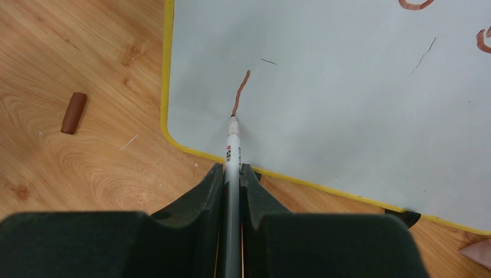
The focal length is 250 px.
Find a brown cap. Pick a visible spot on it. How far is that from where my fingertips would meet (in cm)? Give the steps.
Where the fingertips would meet: pixel (233, 170), depth ≈ 14.9 cm
Brown cap: pixel (79, 98), depth ≈ 24.5 cm
Forward = object depth - fingertip depth = 24.5 - 14.9 = 9.6 cm
Right of the fingertips ≈ -15.7 cm
Down from the fingertips ≈ -5.8 cm
Distance = √(forward² + right² + down²) = √(9.6² + (-15.7)² + (-5.8)²) = 19.3 cm
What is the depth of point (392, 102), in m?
0.17
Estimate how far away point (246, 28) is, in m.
0.15
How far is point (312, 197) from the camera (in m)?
0.26
